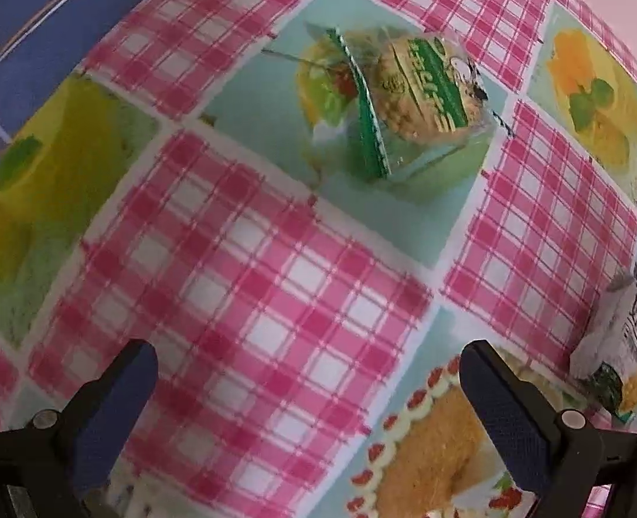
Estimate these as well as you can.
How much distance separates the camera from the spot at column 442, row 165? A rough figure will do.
Depth: 14cm.
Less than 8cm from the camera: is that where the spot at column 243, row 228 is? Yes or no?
No
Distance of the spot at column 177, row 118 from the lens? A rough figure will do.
The camera is 12cm from the spot at column 177, row 118.
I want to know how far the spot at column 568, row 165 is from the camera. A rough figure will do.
Depth: 16cm.
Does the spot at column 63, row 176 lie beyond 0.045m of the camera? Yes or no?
Yes
